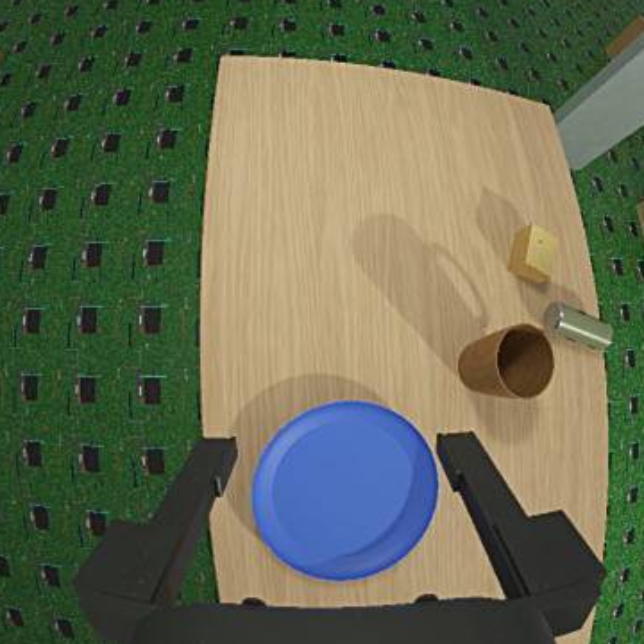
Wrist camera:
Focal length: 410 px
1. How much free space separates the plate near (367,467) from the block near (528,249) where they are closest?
About 0.298 metres.
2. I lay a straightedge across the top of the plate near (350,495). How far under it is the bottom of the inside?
About 0.024 metres.
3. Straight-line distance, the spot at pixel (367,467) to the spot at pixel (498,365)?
About 0.251 metres.
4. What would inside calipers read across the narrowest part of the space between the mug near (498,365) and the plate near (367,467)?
About 0.100 metres.
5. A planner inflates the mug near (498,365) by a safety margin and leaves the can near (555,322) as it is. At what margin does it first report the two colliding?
About 0.067 metres.
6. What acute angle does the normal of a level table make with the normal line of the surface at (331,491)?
About 0 deg.
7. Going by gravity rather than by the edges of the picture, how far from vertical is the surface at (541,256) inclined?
About 90 deg.
